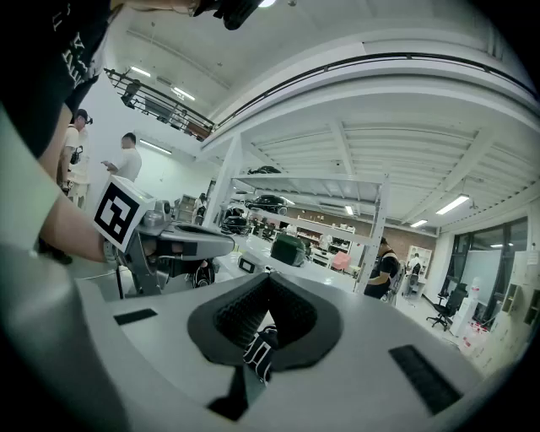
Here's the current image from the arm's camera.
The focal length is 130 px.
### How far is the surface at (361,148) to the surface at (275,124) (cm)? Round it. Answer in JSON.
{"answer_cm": 140}

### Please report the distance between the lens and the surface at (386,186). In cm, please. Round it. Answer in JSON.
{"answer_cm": 64}

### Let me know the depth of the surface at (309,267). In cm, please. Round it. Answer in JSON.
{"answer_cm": 119}

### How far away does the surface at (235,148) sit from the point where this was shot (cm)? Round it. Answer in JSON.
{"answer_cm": 195}

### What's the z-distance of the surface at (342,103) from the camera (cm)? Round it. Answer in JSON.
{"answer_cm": 89}

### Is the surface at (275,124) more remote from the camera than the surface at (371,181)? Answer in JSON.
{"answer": true}

